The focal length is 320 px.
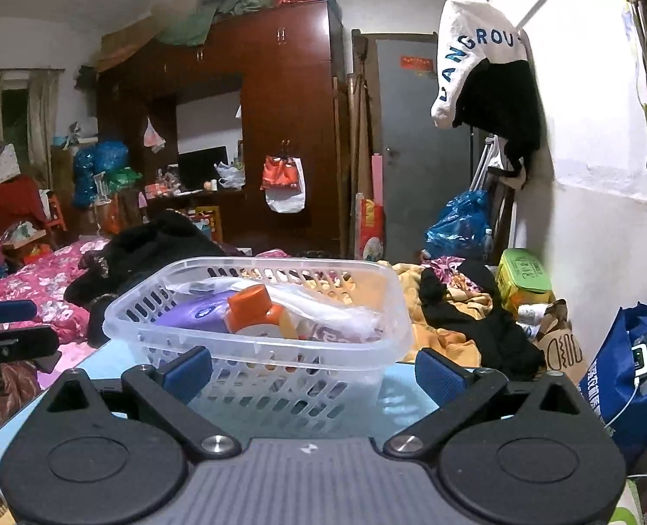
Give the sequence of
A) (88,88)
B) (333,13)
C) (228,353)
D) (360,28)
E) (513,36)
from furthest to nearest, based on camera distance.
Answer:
(88,88), (360,28), (333,13), (513,36), (228,353)

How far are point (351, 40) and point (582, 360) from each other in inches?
115.08

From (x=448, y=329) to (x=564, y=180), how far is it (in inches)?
25.90

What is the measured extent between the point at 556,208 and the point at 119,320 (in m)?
1.240

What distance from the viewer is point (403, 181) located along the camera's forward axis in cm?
253.7

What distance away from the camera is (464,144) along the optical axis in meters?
2.338

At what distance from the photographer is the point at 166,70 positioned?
2.347 metres

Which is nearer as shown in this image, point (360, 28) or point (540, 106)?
point (540, 106)

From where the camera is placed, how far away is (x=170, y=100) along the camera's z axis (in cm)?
269.3

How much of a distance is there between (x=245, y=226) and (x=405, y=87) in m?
1.777

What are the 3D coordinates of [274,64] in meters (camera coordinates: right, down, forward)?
(-0.376, -1.565, 2.168)

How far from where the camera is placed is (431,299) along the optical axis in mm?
1078

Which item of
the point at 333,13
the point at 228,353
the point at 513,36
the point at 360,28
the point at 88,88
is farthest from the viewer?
the point at 88,88

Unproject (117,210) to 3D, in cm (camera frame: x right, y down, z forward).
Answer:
(-191.2, -50.6, 253.0)

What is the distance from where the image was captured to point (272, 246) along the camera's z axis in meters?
2.663

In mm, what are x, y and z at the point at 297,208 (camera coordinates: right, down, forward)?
(-198, -410, 2435)

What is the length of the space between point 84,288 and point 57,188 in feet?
8.405

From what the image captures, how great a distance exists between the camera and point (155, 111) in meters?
2.687

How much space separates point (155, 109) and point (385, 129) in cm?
226.4

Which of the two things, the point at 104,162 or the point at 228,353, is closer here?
the point at 228,353

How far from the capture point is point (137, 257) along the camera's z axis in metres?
1.242

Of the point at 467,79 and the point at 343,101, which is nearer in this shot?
the point at 467,79

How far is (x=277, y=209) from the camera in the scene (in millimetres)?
2486
